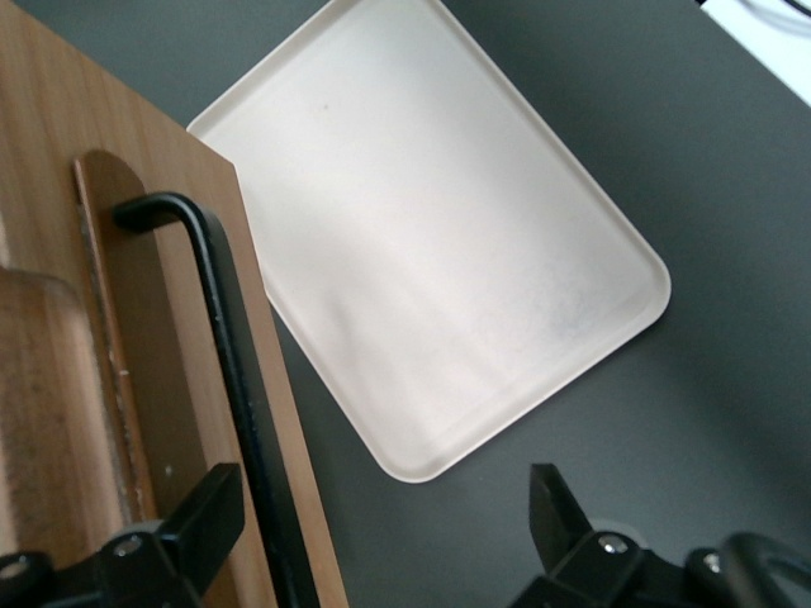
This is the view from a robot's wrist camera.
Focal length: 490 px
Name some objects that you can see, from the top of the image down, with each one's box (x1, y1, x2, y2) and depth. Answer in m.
white rectangular tray: [189, 0, 670, 483], 0.406 m
wooden box with handle: [0, 0, 346, 607], 0.146 m

